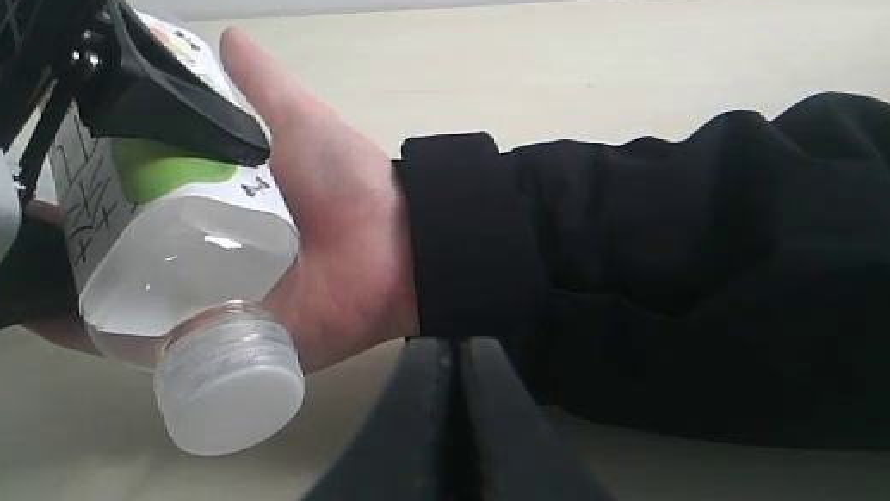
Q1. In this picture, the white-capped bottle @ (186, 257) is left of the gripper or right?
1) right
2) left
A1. 2)

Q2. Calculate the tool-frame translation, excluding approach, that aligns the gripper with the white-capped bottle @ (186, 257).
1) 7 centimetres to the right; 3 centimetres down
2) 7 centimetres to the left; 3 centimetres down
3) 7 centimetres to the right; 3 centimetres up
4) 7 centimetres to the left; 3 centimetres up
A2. 2)

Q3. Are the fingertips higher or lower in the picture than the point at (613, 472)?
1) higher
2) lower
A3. 1)

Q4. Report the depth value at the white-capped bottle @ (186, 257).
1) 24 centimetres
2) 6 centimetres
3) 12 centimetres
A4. 1)

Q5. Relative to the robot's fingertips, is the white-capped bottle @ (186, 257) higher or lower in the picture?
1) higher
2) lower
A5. 1)

